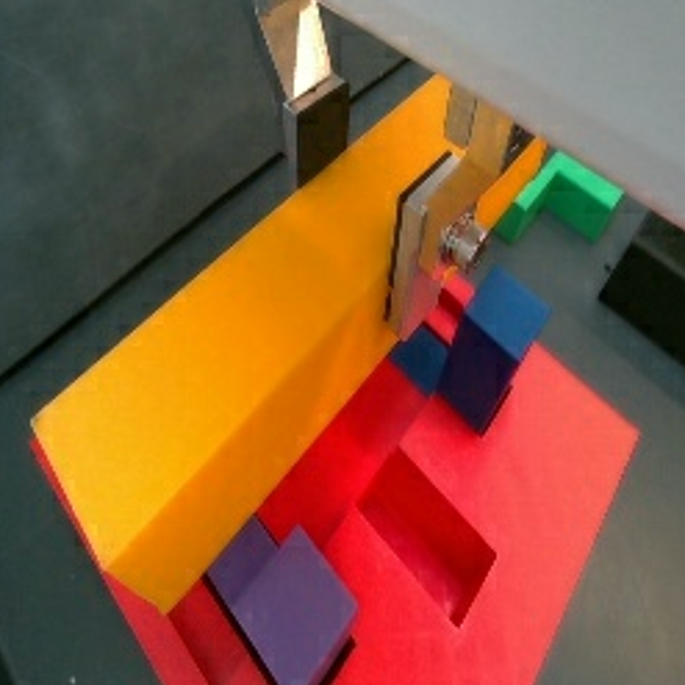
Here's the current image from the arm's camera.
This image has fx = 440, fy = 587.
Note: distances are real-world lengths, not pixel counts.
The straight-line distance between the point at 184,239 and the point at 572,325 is 0.314 m.
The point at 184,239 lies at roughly 0.355 m from the camera.
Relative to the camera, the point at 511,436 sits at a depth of 0.233 m.
